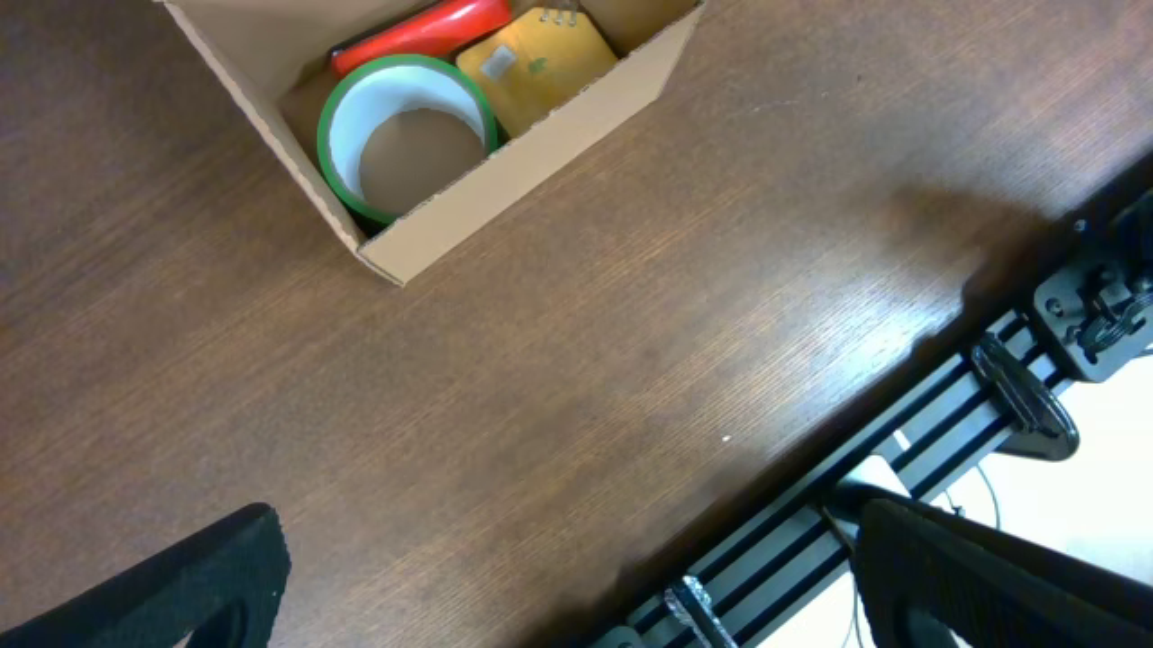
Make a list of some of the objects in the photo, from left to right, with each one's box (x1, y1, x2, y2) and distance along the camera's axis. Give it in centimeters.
- open cardboard box: [164, 0, 703, 284], 30.6 cm
- green tape roll: [317, 54, 499, 225], 31.3 cm

